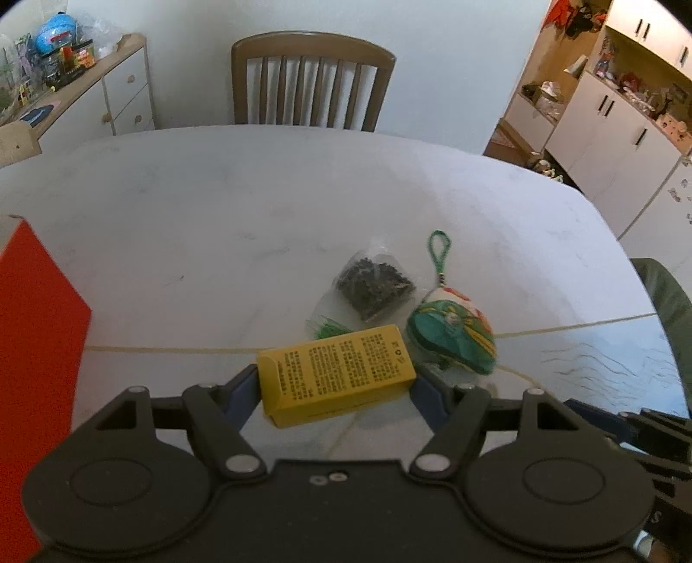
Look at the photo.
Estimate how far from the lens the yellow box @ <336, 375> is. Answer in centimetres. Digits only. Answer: 12.3
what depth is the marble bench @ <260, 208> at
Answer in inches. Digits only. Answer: 11.0
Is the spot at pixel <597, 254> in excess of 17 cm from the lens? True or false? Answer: True.
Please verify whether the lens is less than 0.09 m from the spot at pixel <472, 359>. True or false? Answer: False.
